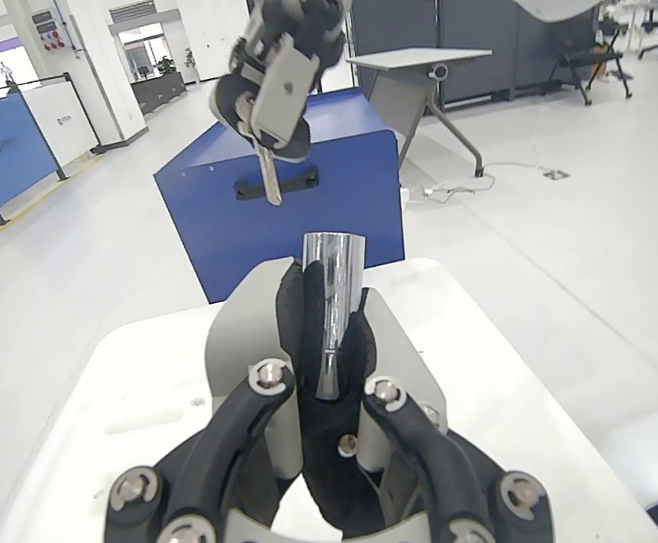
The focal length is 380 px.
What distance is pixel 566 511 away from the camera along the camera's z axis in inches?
11.51

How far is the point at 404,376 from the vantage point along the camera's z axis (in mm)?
92

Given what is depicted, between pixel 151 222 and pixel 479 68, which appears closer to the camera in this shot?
pixel 151 222

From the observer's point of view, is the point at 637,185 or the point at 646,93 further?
the point at 646,93

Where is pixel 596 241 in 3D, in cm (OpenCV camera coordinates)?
(124.0, -14.3, 172.8)

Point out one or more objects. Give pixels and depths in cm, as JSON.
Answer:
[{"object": "cabinet", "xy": [351, 174], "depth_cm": 64.1}]

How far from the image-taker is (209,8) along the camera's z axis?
6.305 metres

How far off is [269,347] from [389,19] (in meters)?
4.325

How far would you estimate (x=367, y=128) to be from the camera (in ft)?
2.131

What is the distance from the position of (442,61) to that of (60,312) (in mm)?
2509

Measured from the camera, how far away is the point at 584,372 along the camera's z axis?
1142 mm

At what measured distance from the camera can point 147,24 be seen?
6200 millimetres

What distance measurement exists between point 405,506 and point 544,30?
4885mm

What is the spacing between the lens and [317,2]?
19.6 centimetres

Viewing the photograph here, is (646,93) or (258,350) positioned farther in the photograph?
(646,93)

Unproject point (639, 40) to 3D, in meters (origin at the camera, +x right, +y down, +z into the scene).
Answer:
(4.032, -3.011, 4.787)

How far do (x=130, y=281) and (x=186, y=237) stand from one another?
5.513 feet

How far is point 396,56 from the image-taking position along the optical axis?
2.664 meters
